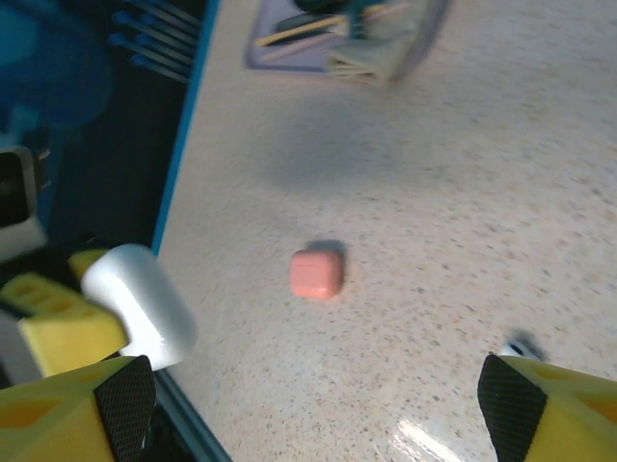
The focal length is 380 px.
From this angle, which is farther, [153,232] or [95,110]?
[153,232]

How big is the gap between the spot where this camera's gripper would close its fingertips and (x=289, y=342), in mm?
295

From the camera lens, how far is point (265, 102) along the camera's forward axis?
0.485 metres

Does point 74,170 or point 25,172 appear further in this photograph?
point 74,170

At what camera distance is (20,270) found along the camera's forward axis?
19.6 cm

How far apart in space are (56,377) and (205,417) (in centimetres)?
44.9

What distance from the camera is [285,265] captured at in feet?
1.318

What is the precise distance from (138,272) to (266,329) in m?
0.264

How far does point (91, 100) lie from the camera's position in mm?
632

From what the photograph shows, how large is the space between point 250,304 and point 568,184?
1.087 feet

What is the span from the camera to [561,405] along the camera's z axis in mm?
65

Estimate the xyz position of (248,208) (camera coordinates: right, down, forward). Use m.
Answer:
(-0.077, -0.033, 0.475)

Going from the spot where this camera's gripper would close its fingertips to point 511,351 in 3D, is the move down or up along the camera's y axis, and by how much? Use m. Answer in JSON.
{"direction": "down", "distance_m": 0.034}

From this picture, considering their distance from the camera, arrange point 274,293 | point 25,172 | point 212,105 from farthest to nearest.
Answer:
1. point 212,105
2. point 274,293
3. point 25,172

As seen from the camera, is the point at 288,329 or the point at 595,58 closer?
the point at 595,58

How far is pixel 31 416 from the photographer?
0.070 meters

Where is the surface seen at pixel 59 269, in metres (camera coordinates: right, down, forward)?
(-0.139, 0.019, 0.207)

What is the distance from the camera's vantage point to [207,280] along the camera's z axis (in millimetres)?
526

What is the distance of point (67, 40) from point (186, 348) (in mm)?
654

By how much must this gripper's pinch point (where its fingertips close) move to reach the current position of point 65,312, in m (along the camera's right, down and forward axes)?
(-0.108, -0.001, 0.070)

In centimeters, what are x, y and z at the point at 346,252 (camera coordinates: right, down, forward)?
(3.3, 1.6, 34.0)

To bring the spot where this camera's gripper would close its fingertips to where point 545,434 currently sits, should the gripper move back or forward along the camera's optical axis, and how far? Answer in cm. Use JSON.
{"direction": "back", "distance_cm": 2.5}

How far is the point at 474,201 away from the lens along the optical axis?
0.848 feet

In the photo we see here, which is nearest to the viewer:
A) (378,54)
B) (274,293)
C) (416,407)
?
(416,407)

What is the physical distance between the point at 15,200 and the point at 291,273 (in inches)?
8.73

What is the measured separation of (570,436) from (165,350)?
5.78 inches

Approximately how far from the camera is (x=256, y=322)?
424 millimetres
